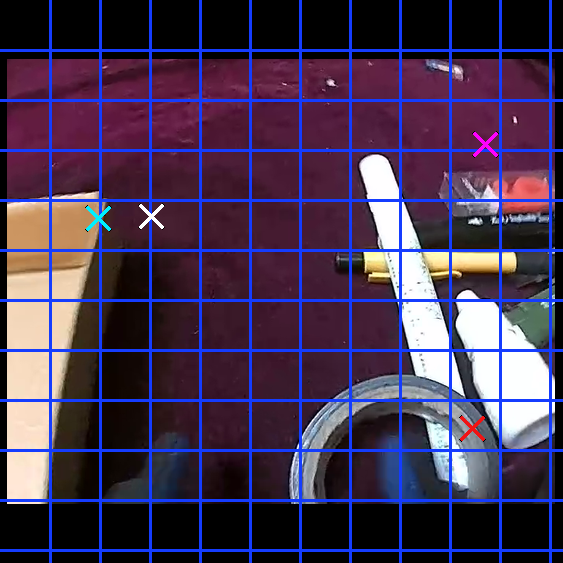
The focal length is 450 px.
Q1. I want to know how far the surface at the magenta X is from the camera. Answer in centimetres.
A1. 27.0cm

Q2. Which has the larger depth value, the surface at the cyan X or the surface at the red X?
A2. The surface at the cyan X

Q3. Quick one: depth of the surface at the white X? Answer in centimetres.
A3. 21.9cm

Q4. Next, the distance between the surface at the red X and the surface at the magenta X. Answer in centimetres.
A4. 21.8cm

